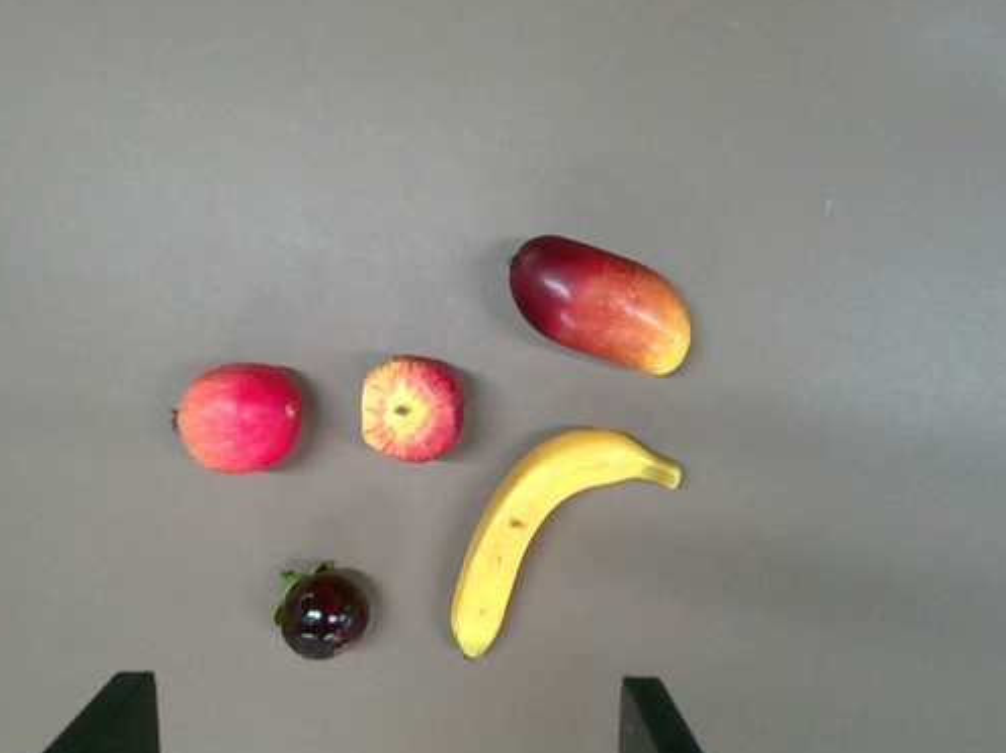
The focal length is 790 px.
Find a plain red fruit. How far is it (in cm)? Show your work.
Pixel: (239, 409)
Opposite edges: (175, 417), (300, 417)
Size in the image = 300 - 175 = 125 px
Real size ≈ 8.1 cm
Depth = focal length * real size / size in the image = 790 * 8.1 / 125 = 51.2 cm
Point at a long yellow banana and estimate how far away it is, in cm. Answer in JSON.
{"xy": [581, 460], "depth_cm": 50.5}
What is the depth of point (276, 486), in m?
0.570
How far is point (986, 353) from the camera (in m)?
0.499
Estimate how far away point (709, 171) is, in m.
0.506
